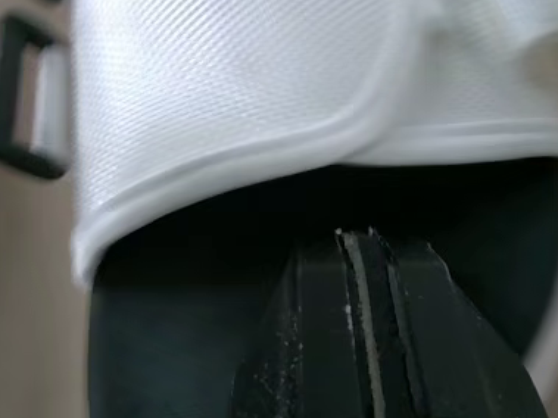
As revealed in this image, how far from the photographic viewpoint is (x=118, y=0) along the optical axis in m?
0.10

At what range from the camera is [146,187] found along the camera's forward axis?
0.289ft

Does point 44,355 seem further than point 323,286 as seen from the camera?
Yes

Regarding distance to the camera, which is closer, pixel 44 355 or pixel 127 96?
pixel 127 96

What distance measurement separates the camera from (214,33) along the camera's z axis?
95 millimetres

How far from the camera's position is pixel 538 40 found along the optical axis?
87mm

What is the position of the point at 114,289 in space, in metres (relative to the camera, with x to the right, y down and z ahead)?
(-0.028, 0.013, 0.099)

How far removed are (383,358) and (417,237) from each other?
3.7 centimetres

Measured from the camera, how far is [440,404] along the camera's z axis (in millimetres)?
58

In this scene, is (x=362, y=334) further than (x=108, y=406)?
No

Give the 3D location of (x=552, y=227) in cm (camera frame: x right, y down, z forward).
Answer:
(4.8, 0.3, 9.8)

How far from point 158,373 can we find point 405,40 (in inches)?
2.62

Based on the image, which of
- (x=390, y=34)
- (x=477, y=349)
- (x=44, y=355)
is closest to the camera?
(x=477, y=349)

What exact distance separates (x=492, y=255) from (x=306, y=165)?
0.126 ft

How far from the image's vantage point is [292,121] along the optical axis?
86 mm

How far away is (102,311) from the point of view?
99 millimetres

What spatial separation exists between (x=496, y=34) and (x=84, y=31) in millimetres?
75

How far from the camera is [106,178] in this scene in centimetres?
9.3

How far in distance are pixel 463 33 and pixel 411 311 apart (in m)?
0.05

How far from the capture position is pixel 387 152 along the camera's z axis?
85 millimetres

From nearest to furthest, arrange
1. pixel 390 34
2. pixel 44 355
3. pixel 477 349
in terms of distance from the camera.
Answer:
pixel 477 349, pixel 390 34, pixel 44 355

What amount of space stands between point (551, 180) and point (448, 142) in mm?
26

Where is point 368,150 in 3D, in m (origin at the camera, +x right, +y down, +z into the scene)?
(0.014, -0.009, 0.085)
